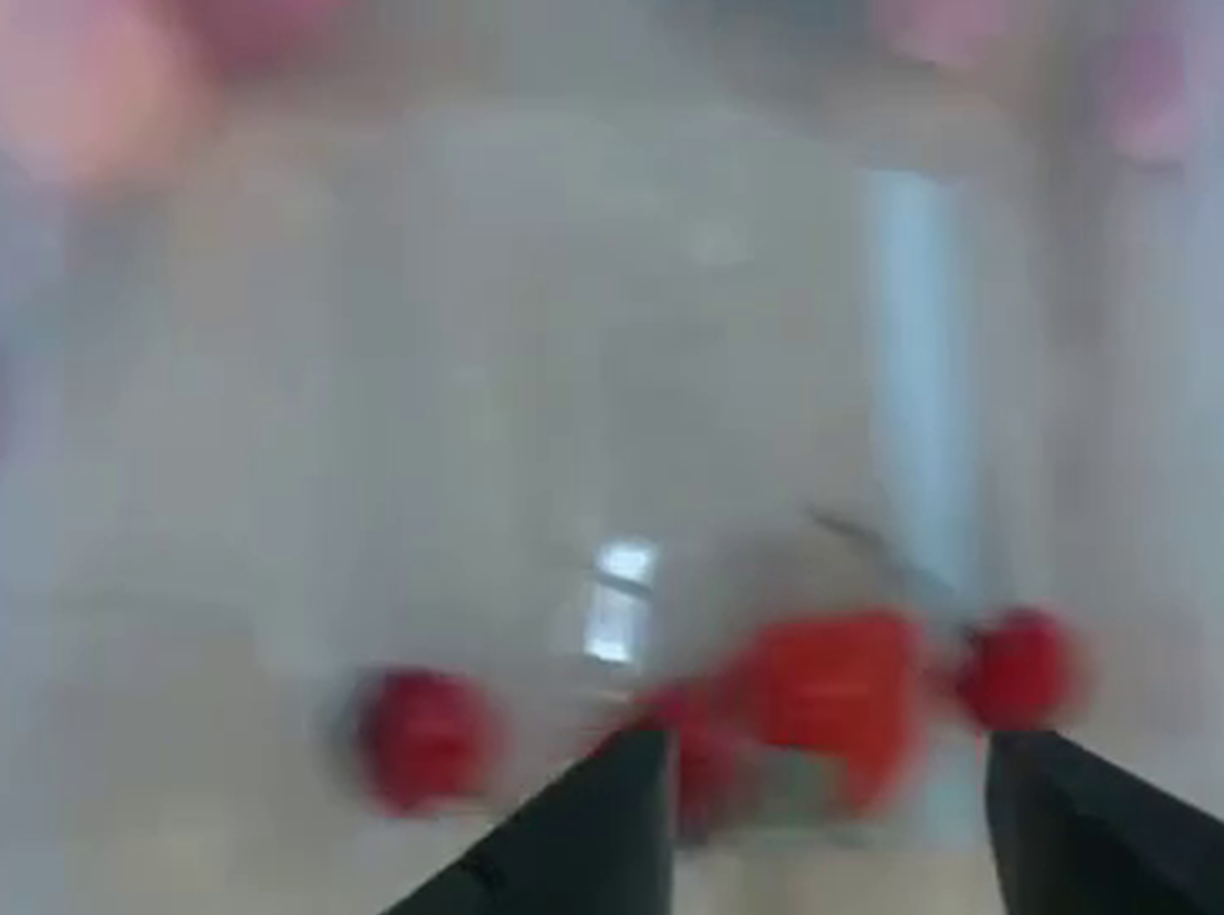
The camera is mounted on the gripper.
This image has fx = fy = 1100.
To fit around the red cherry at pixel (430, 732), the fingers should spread 2 cm.
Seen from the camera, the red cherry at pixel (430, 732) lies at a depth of 19 cm.
